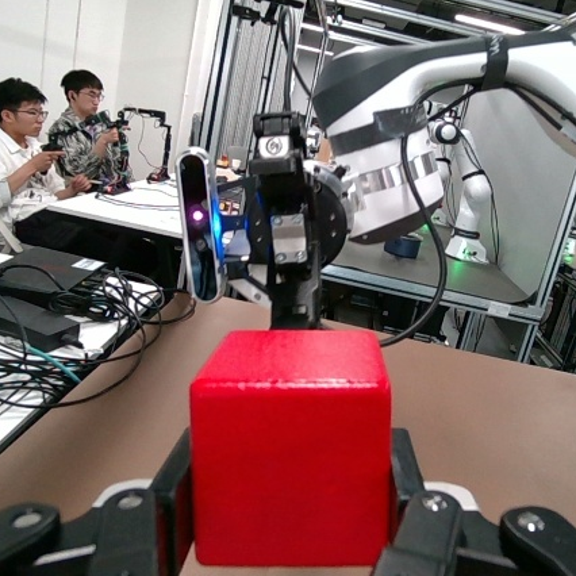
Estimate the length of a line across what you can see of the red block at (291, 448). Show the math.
Real size: about 4.8 cm
Edge pixels: (192, 448), (390, 448)
Size in pixels = 390 - 192 = 198 px
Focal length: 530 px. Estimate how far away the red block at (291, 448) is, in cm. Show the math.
Depth = focal length * real size / size in pixels = 530 * 4.8 / 198 = 12.8 cm
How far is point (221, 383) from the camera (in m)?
0.125
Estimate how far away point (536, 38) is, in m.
0.482
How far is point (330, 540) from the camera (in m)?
0.128
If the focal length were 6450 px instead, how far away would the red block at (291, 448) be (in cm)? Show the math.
Depth = focal length * real size / size in pixels = 6450 * 4.8 / 198 = 156.4 cm
